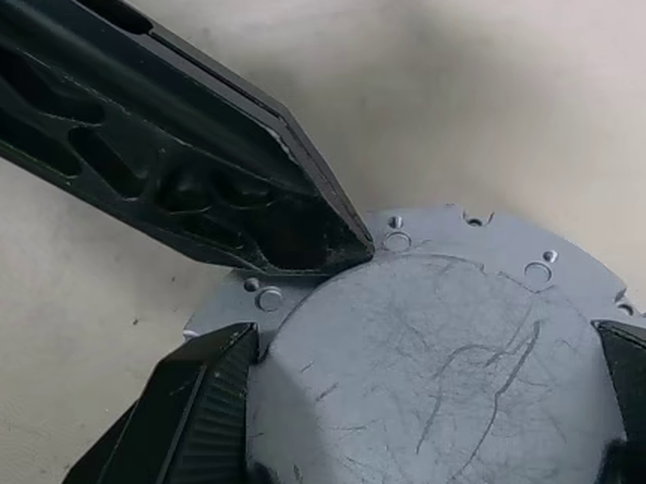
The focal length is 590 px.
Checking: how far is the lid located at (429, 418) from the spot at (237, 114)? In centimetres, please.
5.2
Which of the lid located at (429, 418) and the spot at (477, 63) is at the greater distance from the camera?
spot at (477, 63)
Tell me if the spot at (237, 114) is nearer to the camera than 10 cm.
Yes
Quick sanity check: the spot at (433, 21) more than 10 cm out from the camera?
Yes
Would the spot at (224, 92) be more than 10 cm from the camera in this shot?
No
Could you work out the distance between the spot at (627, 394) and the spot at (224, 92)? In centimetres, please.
7.3
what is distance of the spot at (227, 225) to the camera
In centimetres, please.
9.7
